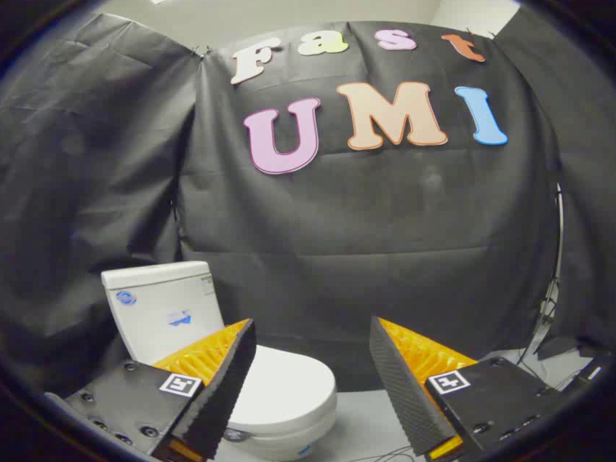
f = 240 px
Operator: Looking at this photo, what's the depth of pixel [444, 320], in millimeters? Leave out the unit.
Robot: 654
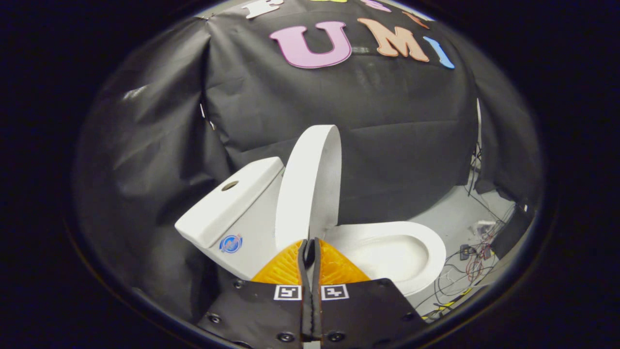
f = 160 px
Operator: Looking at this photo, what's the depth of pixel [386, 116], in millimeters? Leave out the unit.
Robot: 552
